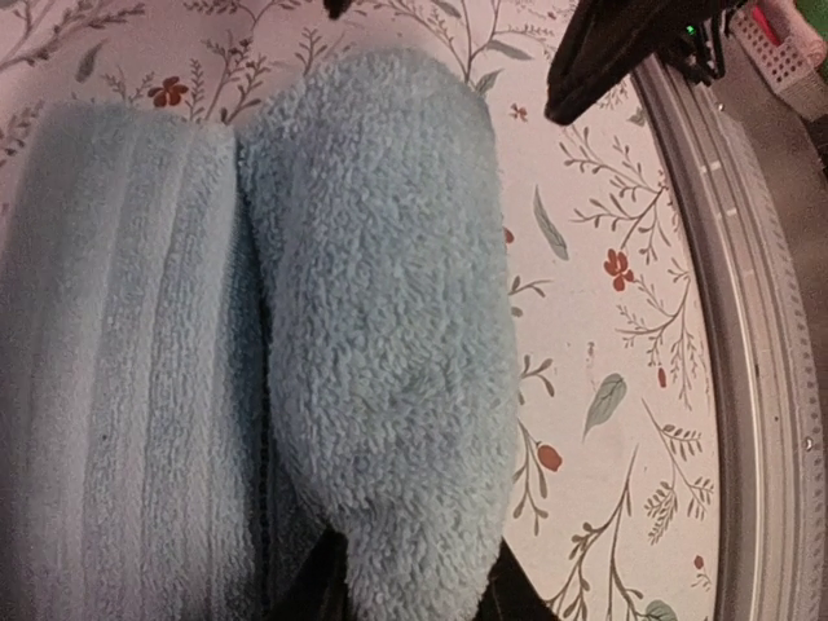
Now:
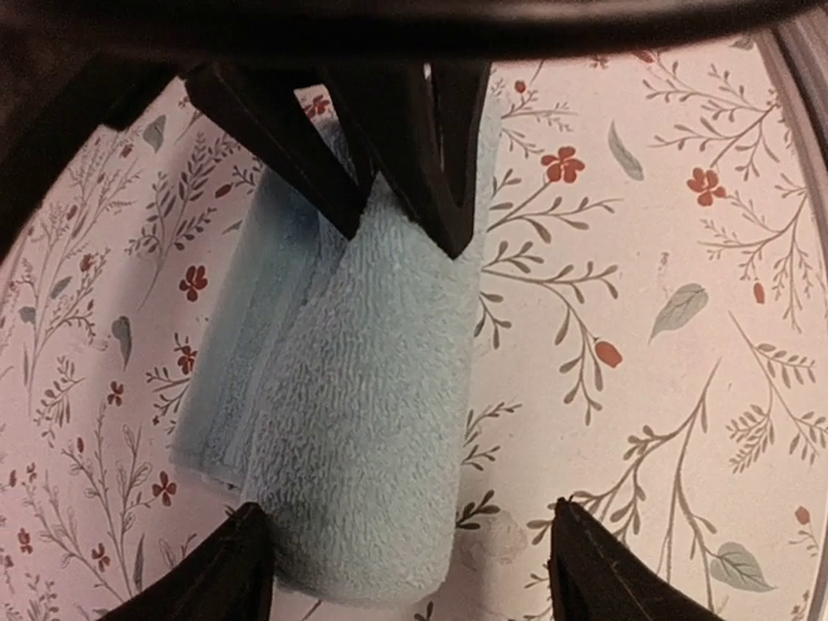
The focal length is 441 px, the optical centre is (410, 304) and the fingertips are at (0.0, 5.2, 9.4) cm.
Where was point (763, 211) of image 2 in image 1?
[662, 296]
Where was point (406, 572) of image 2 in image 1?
out of view
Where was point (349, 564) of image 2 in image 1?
out of view
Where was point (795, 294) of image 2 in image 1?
[686, 375]
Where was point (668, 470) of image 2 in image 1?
[604, 557]
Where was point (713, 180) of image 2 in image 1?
[624, 263]
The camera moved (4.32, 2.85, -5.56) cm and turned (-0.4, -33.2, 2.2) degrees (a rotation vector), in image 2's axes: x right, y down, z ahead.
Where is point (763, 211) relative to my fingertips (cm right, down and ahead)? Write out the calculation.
Match in image 1: (662, 296)
Lens distortion: large, but it has little effect on this depth
With the camera's turn undone = (662, 296) rotated by (0.4, 33.2, -2.2) degrees = (1272, 258)
Shift in x = 1272 - 763 = 509 px
Pixels from centre = 1272 - 410 = 862 px
Depth = (focal length * move right - pixels from centre * move ahead) / shift = (441 * 4.32 - 862 * (-5.56)) / 509 = (1905.12 - (-4792.72)) / 509 = 6697.84 / 509 = 13.2 cm
Right of the camera: about 13.9 cm
Down from the camera: about -3.6 cm
Offset = (right, down, depth) - fingertips = (13.9, -3.6, 13.2) - (0.0, 5.2, 9.4) = (13.9, -8.8, 3.8) cm
Would the fingertips close on that exact spot? no
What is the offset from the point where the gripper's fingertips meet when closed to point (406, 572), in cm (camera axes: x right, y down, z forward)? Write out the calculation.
Match in image 1: out of view, so can't triangulate
Estimated depth: about 8.9 cm
Right of the camera: about -0.1 cm
Down from the camera: about 6.2 cm
Offset = (right, down, depth) - fingertips = (-0.1, 6.2, 8.9) - (0.0, 5.2, 9.4) = (-0.1, 1.0, -0.5) cm
Would the fingertips close on that exact spot? yes
